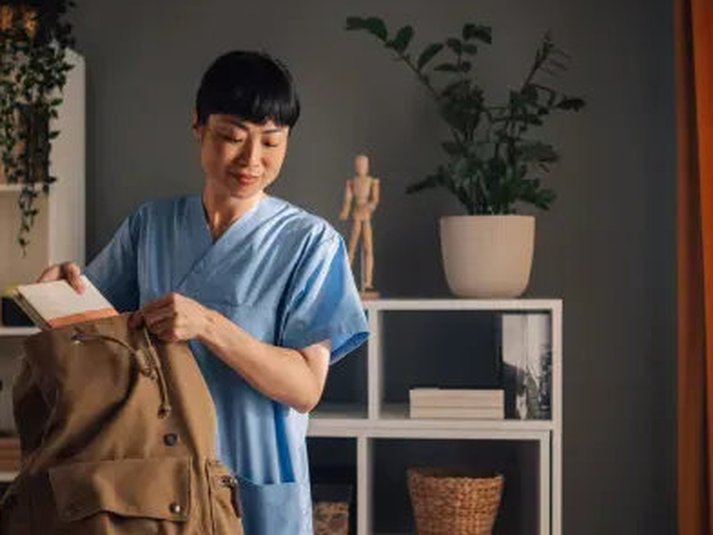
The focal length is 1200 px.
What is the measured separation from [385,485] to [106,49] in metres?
1.52

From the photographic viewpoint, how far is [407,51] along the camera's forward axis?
11.2ft

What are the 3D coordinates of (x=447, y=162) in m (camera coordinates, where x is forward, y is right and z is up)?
(3.41, 0.26, 0.30)

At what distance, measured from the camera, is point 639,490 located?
3436 mm

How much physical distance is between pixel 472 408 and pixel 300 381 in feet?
4.46

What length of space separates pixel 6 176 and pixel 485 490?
151 cm

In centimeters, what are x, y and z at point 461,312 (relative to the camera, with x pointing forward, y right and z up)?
(345, 30, -13)

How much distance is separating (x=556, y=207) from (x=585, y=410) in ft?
1.91

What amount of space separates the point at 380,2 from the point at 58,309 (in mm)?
2093

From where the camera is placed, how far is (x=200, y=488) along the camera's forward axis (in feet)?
4.97

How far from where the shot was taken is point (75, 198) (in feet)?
11.0

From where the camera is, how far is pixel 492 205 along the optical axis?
3.12 meters

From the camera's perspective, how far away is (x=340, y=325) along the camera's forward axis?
189 centimetres

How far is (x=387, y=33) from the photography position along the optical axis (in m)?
3.30

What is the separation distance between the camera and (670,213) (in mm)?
3410

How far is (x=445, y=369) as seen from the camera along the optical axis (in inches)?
136

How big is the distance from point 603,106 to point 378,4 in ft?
2.30

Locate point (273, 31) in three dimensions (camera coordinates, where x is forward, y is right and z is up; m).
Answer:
(3.47, -0.24, 0.69)
